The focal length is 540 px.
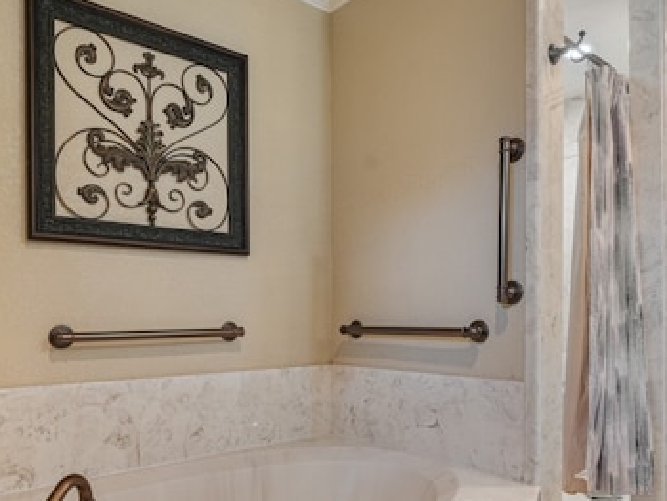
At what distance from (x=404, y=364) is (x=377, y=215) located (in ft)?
1.95

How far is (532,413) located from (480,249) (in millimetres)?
542

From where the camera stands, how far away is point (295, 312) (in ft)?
7.19

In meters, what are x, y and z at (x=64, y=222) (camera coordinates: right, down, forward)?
(-0.81, -0.08, 1.61)

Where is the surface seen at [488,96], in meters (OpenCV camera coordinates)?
(0.51, -0.50, 1.80)

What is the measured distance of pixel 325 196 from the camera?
2.34 meters

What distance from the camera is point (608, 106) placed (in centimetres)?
231

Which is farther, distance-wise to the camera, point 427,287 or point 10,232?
point 427,287

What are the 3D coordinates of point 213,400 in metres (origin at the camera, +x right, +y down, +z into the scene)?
(-0.43, 0.54, 1.89)

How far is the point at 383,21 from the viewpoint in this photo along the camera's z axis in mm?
2190

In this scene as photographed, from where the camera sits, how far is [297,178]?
2.24m

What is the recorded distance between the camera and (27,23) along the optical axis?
1.60 metres

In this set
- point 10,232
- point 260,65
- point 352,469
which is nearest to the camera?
point 10,232

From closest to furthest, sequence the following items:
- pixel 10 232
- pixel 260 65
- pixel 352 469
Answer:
pixel 10 232 < pixel 352 469 < pixel 260 65

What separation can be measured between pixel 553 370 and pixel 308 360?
38.5 inches

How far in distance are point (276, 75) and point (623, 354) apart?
1825 mm

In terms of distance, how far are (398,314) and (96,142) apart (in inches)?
46.9

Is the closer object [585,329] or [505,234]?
[505,234]

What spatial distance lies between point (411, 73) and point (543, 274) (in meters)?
0.91

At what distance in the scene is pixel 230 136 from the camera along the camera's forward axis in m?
2.02

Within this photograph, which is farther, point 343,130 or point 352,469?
point 343,130

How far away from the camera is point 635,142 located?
96.4 inches

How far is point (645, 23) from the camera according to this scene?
2.47 metres
